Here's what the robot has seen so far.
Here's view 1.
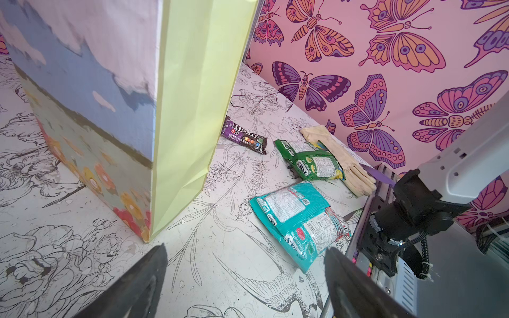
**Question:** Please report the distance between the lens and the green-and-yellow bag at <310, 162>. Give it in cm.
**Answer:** About 41.8 cm

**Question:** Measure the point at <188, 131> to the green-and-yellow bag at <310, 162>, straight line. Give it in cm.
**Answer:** About 32.9 cm

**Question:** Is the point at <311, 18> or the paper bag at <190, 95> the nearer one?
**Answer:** The paper bag at <190, 95>

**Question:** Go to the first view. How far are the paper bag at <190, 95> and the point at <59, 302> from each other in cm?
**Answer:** About 23.3 cm

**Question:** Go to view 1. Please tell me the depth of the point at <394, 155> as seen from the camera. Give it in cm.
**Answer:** About 60.1 cm

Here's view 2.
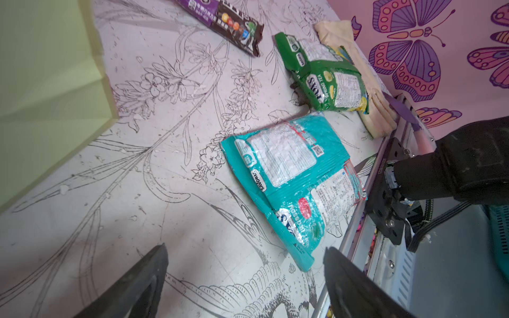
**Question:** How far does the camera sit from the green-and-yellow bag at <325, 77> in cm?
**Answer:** About 25.0 cm

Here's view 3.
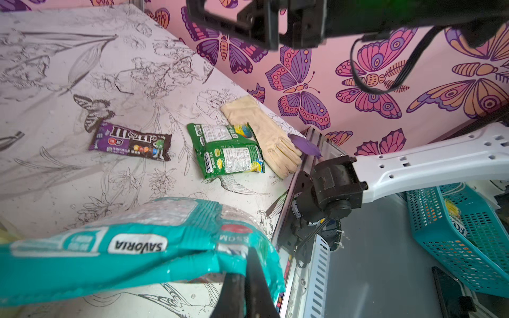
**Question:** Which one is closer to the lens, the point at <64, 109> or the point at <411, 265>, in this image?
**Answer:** The point at <64, 109>

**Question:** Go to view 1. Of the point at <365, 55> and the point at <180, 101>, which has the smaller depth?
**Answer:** The point at <180, 101>

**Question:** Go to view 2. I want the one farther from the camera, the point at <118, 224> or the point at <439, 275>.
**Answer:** The point at <439, 275>

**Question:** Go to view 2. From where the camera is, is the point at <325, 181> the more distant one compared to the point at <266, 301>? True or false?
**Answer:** True

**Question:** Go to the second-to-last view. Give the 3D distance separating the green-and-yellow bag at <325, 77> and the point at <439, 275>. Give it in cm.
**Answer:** About 35.9 cm

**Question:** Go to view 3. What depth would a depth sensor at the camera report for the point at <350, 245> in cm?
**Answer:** About 40.9 cm

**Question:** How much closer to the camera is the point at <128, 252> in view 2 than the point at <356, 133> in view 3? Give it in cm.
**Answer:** 44.4 cm

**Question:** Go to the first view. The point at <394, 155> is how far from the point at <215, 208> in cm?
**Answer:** About 63.4 cm

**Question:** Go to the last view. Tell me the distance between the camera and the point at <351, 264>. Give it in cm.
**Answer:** About 38.4 cm

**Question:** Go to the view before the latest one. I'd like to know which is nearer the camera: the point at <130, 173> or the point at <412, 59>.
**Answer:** The point at <130, 173>

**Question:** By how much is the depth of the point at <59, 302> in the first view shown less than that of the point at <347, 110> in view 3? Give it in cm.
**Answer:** 36.3 cm

